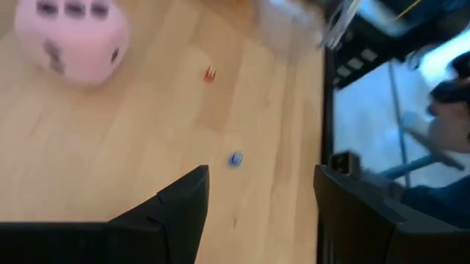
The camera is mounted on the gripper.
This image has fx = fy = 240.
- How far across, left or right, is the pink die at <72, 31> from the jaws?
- 6.5 in to the left
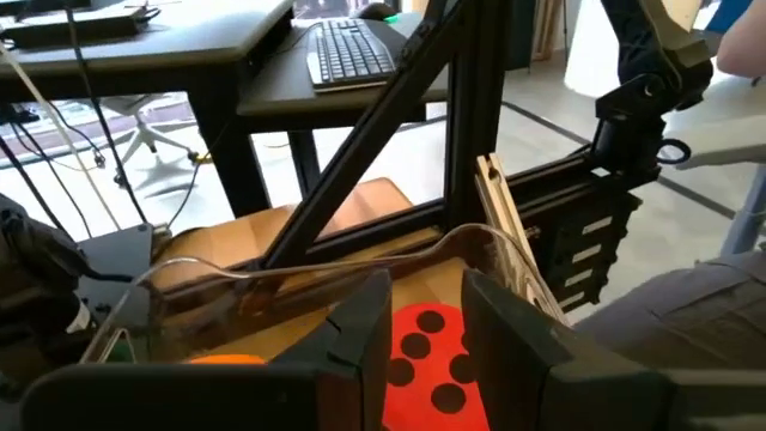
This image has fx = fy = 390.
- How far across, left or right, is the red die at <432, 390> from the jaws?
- 0.5 in to the right
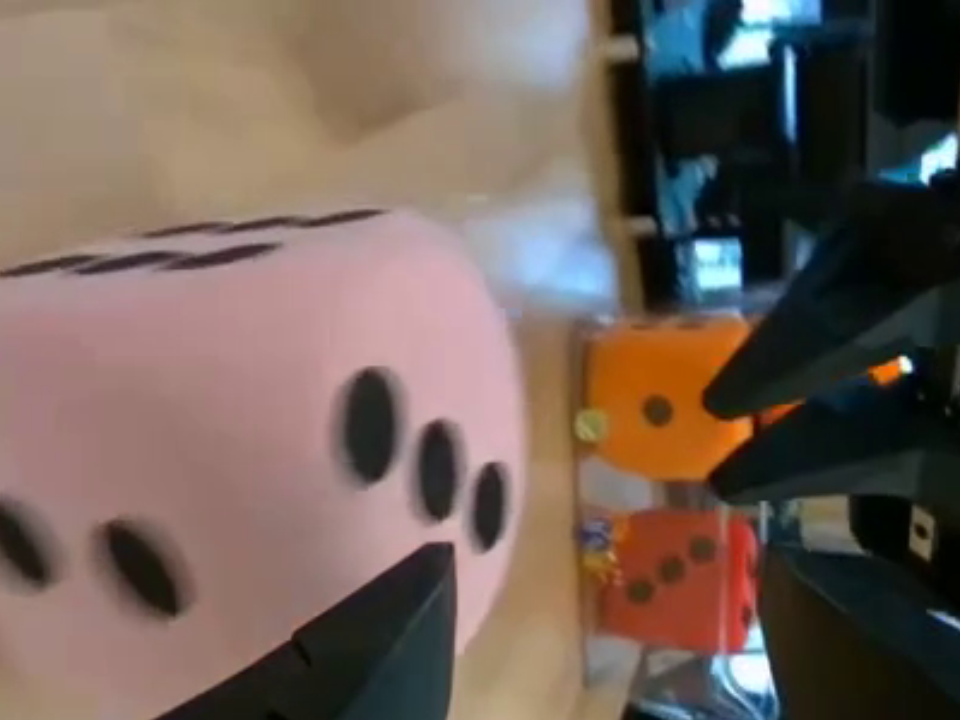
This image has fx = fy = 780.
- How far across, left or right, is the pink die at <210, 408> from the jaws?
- 2.1 in to the left
